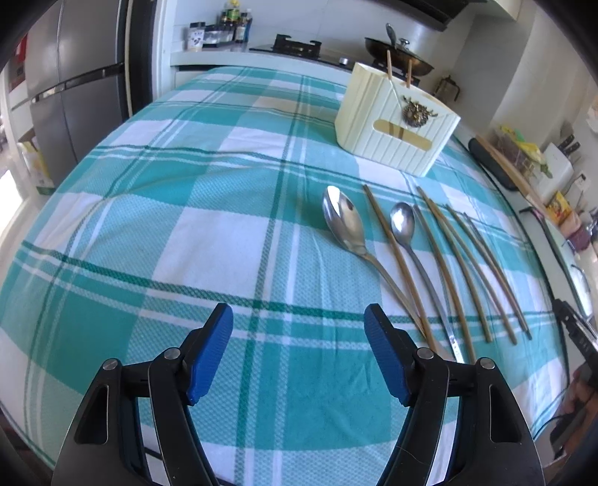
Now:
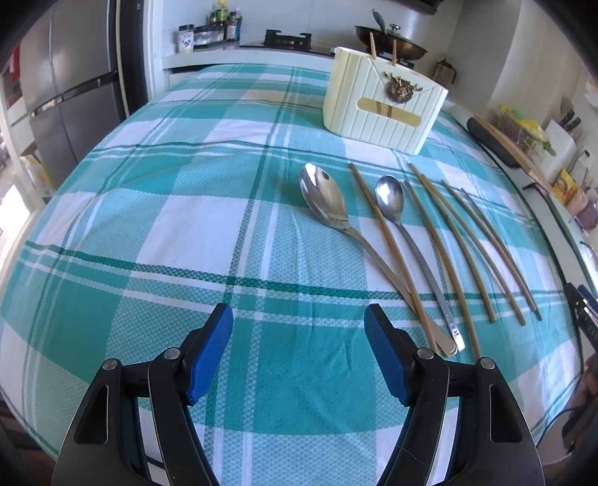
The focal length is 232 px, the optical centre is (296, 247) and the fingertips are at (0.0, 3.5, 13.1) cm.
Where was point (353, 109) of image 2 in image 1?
[369, 129]
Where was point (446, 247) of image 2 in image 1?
[451, 272]
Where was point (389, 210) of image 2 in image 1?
[402, 237]
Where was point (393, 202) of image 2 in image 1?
[406, 229]
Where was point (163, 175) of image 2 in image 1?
[177, 184]
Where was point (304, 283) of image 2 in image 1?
[327, 308]
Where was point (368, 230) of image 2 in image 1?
[383, 255]
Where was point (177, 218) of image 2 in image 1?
[196, 232]
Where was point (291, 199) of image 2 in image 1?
[312, 221]
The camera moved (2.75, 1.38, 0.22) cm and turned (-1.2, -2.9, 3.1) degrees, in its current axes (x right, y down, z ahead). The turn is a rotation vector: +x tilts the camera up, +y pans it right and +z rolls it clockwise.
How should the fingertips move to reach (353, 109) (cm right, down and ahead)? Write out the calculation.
Match in image 1: (369, 129)
Lens distortion: large, but it mostly cancels out here
With the camera's turn undone = (369, 129) rotated by (1.2, 2.9, -3.1) degrees = (376, 117)
Shift in x = 376 − 353 = 23 px
Pixels from centre = 376 − 296 = 80 px
Depth = (focal length × move right − pixels from centre × move ahead) ÷ shift = (232 × 2.75 − 80 × 0.22) ÷ 23 = (638 − 17.6) ÷ 23 = 620.4 ÷ 23 = 27.0 cm
Right of the camera ≈ 7.8 cm
Down from the camera ≈ -19.0 cm
Offset = (right, down, depth) − fingertips = (7.8, -19.0, 27.0) − (0.0, 3.5, 13.1) = (7.8, -22.5, 13.9) cm
Would the fingertips close on that exact spot? no
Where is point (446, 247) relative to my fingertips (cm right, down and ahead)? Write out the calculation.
Match in image 1: (451, 272)
Lens distortion: too large to triangulate
Depth by eye ≈ 20.1 cm
Right of the camera ≈ 15.3 cm
Down from the camera ≈ 0.0 cm
Offset = (right, down, depth) − fingertips = (15.3, 0.0, 20.1) − (0.0, 3.5, 13.1) = (15.3, -3.5, 7.0) cm
Would the fingertips close on that exact spot? no
